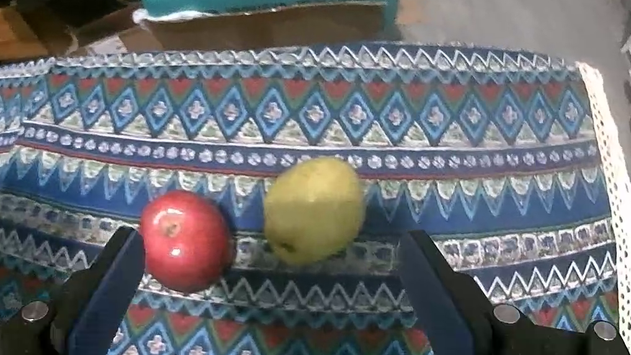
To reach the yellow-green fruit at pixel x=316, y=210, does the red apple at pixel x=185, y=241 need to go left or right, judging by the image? Right
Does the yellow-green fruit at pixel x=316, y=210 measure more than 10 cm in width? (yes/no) No
